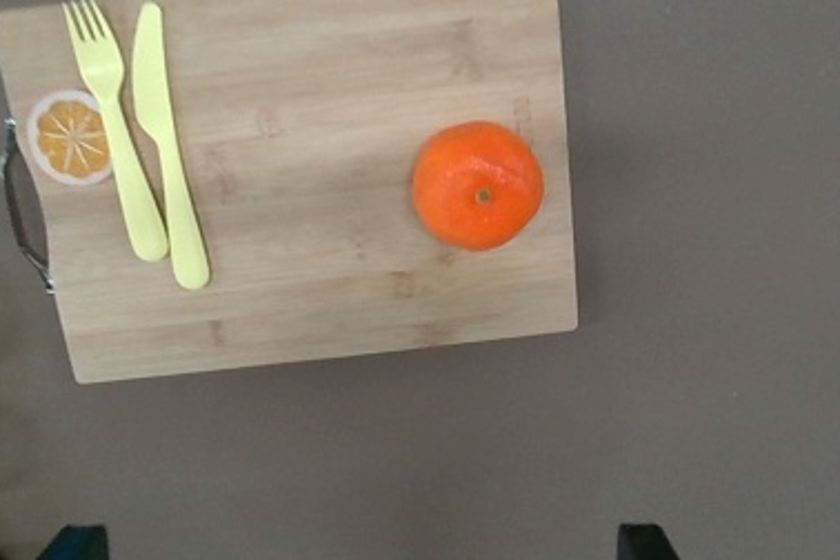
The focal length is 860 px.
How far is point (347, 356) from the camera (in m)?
0.571
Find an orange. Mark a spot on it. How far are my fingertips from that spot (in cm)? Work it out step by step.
Where the fingertips would meet: at (366, 543), depth ≈ 16.4 cm
Orange: at (474, 174), depth ≈ 47.1 cm
Ahead = object depth − fingertip depth = 47.1 − 16.4 = 30.7 cm
Right of the fingertips ≈ 4.0 cm
Down from the fingertips ≈ -8.6 cm
Total distance = √(ahead² + right² + down²) = √(30.7² + 4.0² + (-8.6)²) = 32.1 cm
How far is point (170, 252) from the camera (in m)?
0.534
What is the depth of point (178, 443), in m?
0.583
